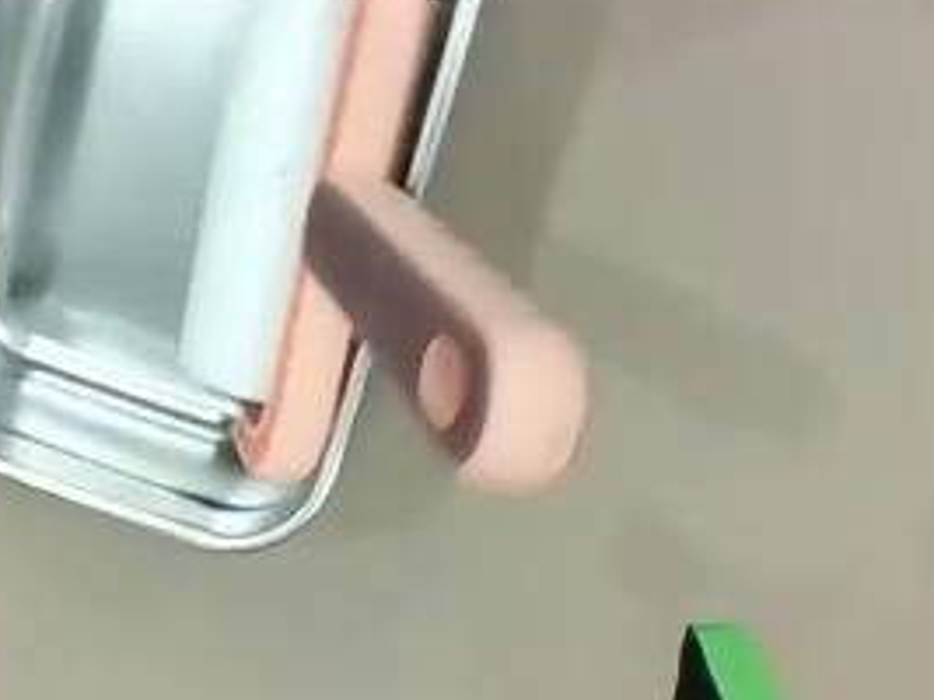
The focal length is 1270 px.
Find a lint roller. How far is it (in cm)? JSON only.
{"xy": [316, 257], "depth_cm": 25.5}
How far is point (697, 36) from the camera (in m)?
0.300
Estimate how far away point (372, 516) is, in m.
0.348
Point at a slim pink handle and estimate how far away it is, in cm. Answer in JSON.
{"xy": [494, 372], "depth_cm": 16.8}
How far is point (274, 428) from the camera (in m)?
0.285
